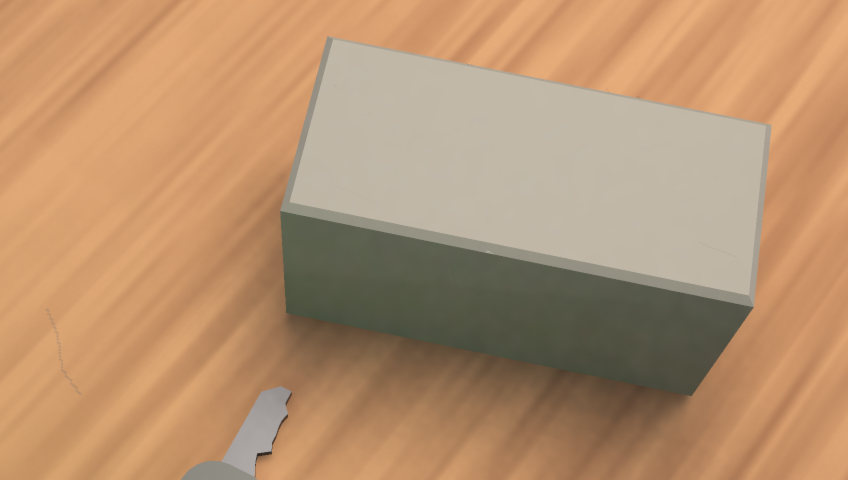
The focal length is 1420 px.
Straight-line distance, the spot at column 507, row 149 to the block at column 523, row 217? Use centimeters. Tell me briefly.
Best guess: 1.5 centimetres.
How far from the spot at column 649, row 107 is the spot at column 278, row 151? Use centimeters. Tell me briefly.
About 9.4 centimetres.
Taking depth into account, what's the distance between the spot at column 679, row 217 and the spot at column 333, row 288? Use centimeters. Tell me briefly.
Around 7.3 centimetres, point to point.
